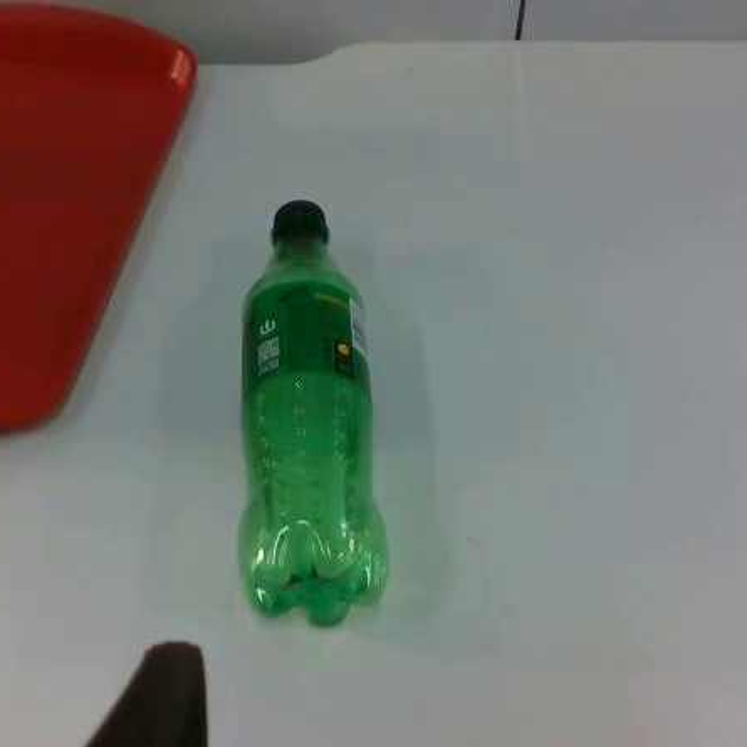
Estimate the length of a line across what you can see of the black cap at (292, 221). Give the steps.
Actual size: about 2.7 cm
Edges: (274, 221), (324, 221)
Size in the image = 324 - 274 = 50 px
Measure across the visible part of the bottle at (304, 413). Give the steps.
Actual size: about 5.8 cm
Edges: (242, 413), (371, 413)
Size in the image = 371 - 242 = 129 px
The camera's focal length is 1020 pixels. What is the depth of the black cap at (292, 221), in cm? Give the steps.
Depth = focal length * actual size / size in the image = 1020 * 2.7 / 50 = 55.1 cm
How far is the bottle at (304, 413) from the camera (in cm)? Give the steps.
Depth = focal length * actual size / size in the image = 1020 * 5.8 / 129 = 45.9 cm
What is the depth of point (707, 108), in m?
0.652
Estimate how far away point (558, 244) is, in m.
0.580
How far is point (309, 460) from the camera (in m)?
0.428
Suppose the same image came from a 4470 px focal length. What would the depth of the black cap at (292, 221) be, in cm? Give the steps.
Depth = focal length * actual size / size in the image = 4470 * 2.7 / 50 = 241.4 cm
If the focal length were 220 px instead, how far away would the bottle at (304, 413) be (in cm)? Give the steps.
Depth = focal length * actual size / size in the image = 220 * 5.8 / 129 = 9.9 cm
